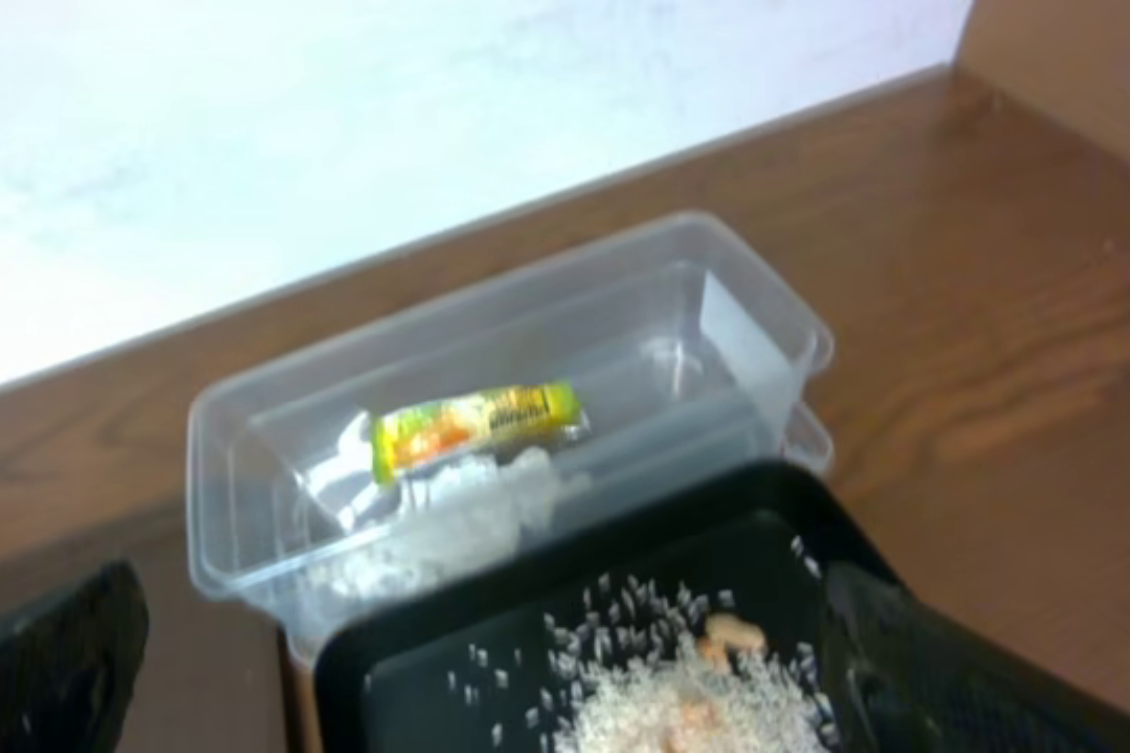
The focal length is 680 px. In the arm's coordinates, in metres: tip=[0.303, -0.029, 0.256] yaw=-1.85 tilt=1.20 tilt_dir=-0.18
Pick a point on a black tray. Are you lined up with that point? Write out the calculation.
Black tray: pixel (708, 540)
Going straight down, the gripper lands: below the picture
Gap right in the picture ≈ 0.066 m
Gap up in the picture ≈ 0.150 m
Picture right, in the arm's axes = (cos(yaw), sin(yaw)) = (cos(-1.85), sin(-1.85)) = (-0.276, -0.961)
Picture up, in the arm's axes = (-sin(yaw), cos(yaw)) = (0.961, -0.276)
Move = gap right × picture right + gap up × picture up = 0.066 × (-0.276, -0.961) + 0.150 × (0.961, -0.276) = (0.126, -0.105) m
New position = tip + move = (0.303, -0.029) + (0.126, -0.105) = (0.429, -0.134) m
Length of the move = √(0.126² + (-0.105)²) = 0.164 m
Lined up (within 0.02 m)? 0.164 ≥ 0.02, so no
